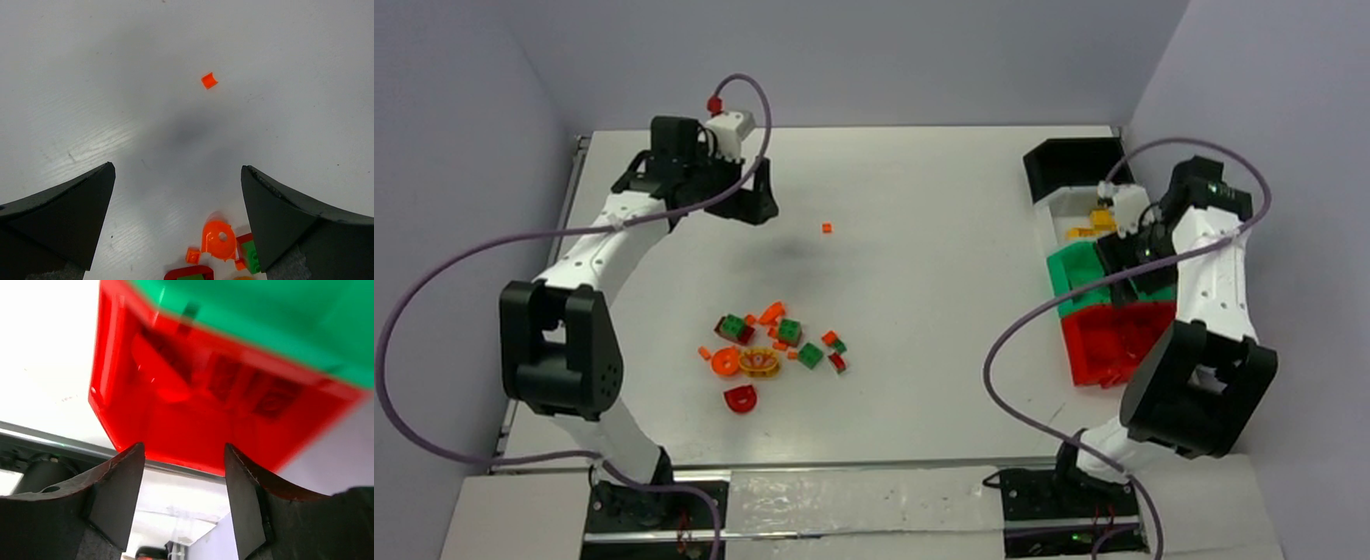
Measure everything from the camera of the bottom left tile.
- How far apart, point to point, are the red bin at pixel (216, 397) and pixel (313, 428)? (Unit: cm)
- 8.8cm
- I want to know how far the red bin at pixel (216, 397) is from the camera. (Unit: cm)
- 21.9cm
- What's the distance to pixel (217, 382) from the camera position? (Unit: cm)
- 20.8cm
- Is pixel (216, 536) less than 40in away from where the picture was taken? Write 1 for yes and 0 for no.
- 1
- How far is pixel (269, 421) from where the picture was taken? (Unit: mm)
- 211mm
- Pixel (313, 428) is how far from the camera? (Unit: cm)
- 17.0cm
